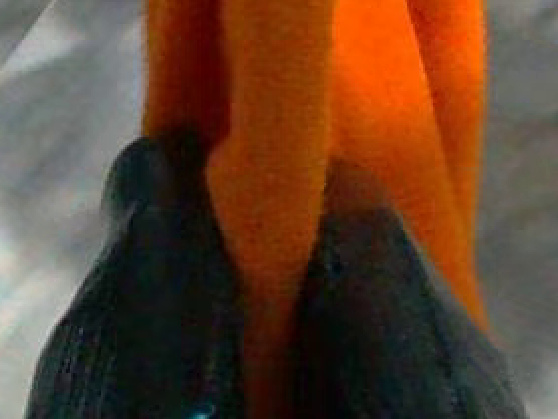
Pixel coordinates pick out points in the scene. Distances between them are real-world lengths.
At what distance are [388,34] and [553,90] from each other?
0.890m

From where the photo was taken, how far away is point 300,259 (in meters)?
0.069

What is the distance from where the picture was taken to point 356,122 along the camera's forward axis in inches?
3.55

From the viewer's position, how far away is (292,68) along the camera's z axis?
6.8 cm

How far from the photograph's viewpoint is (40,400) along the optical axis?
6.2 centimetres

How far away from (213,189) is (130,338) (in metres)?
0.017

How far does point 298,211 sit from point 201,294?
12mm

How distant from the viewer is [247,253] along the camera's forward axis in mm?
69

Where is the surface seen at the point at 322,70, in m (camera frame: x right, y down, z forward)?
(0.004, -0.012, 0.068)

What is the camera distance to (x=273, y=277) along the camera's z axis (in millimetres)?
69

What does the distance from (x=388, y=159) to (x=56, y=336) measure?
0.152 ft

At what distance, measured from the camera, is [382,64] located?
0.306 ft

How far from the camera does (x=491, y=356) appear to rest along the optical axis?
67 mm

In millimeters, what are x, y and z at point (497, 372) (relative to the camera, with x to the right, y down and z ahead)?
(17, 12, 66)

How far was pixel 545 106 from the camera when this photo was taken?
92.0 centimetres

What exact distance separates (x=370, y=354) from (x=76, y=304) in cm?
2.4

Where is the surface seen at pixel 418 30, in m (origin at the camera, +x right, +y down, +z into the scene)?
(0.017, -0.023, 0.103)
